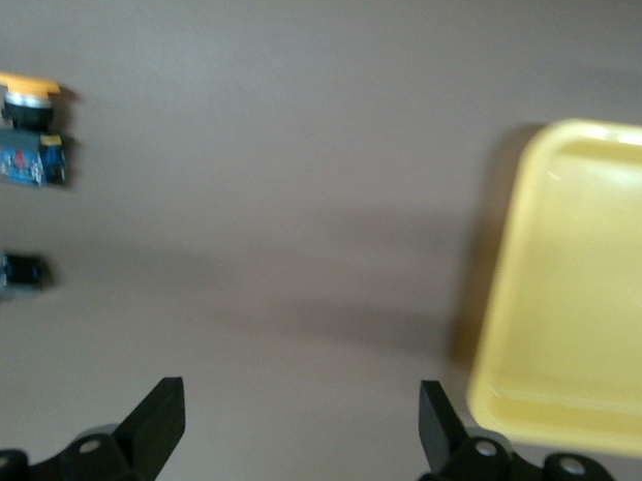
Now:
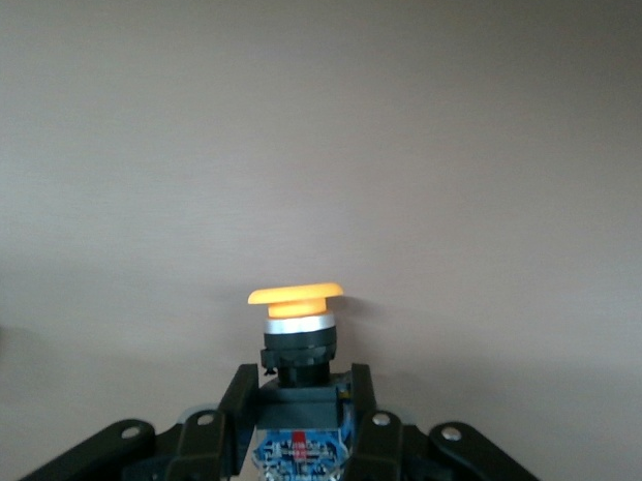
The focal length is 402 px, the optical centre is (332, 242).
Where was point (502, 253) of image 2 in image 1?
[242, 32]
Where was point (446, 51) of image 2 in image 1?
out of view
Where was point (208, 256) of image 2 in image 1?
[46, 40]
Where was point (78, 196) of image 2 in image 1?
out of view
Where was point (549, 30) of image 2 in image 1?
out of view
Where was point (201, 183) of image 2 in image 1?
out of view
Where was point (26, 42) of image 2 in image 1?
out of view
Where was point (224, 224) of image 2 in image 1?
[52, 15]
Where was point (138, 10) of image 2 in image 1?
out of view
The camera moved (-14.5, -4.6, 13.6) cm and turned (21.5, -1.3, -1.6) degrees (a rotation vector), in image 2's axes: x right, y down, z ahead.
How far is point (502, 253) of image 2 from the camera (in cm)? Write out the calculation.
Match in image 1: (242, 32)
Lens distortion: small
Corrected for the turn = (242, 32) rotated by (-21.5, 1.3, 1.6) degrees = (264, 198)
Shift in x = 264 − 502 = -238 px
Pixels from centre = 264 − 332 = -68 px
Depth = (focal length × move right − pixels from centre × move ahead) / shift = (402 × (-14.5) − (-68) × 13.6) / (-238) = (-5829 − (-924.8)) / (-238) = -4904.2 / (-238) = 20.6 cm
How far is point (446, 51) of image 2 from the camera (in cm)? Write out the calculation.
Match in image 1: out of view, so can't triangulate
Estimated depth ≈ 22.3 cm
